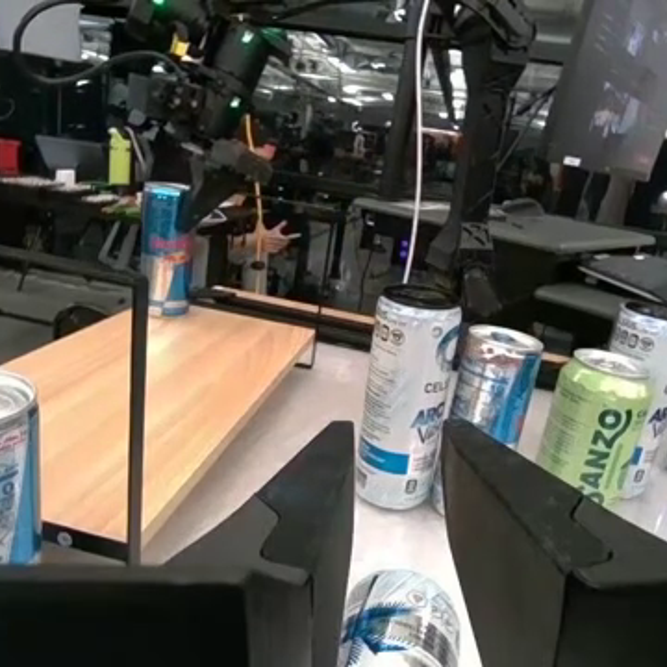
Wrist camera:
width of the silver can at (417, 314): 0.05 m
depth of the green can at (603, 386): 0.42 m
the silver-topped can at (401, 627) or the silver can at (417, 314) farther away: the silver can
est. length of the silver can at (417, 314): 0.16 m
